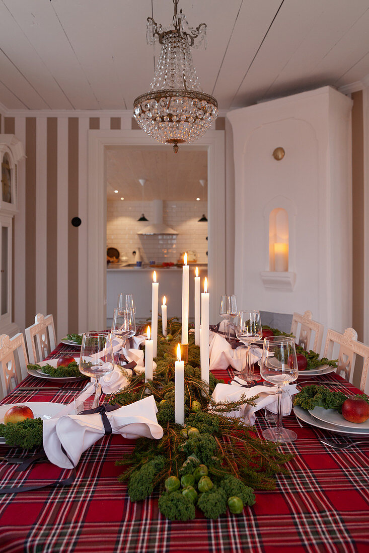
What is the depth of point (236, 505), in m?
0.696
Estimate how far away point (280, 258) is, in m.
3.236
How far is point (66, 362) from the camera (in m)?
1.574
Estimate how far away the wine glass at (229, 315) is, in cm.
191.7
